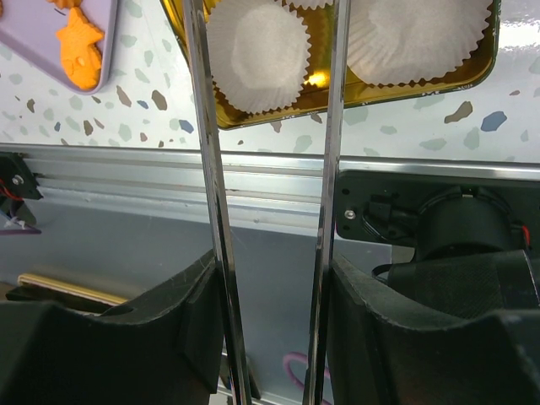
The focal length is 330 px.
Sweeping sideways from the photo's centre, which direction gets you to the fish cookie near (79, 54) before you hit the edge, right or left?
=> left
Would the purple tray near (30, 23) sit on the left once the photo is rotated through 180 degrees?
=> no
